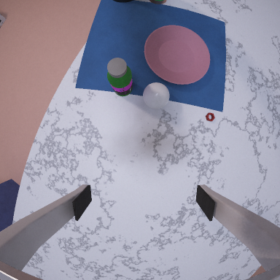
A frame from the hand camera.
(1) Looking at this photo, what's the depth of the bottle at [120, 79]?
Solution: Approximately 25.5 cm.
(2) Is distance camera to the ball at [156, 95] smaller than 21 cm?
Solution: nope
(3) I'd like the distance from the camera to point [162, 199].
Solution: That's 38.9 cm.
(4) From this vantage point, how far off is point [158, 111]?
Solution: Estimated at 37.2 cm.
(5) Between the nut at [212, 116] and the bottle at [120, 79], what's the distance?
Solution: Looks like 24.4 cm.
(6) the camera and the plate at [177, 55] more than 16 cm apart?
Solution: yep
